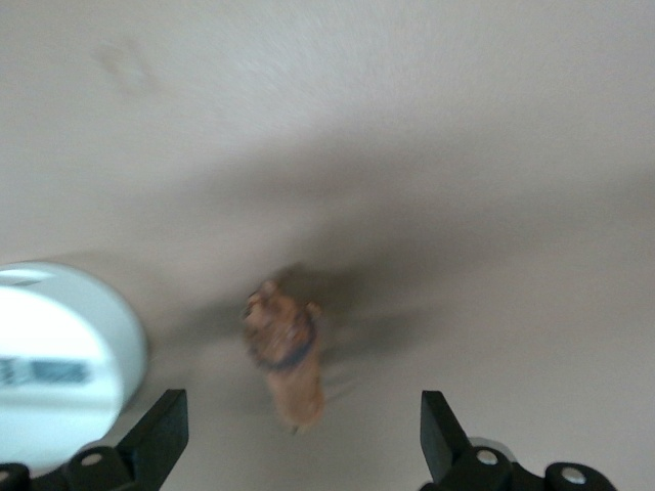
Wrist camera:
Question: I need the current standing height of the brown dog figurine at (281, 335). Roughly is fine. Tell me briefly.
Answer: The brown dog figurine at (281, 335) stands 7 centimetres high.

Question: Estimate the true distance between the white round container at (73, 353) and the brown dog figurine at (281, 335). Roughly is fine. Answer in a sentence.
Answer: The white round container at (73, 353) and the brown dog figurine at (281, 335) are 13 centimetres apart.

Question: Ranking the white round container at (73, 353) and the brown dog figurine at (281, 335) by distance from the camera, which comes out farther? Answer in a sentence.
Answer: Of the white round container at (73, 353) and the brown dog figurine at (281, 335), the one farther from the camera is the white round container.

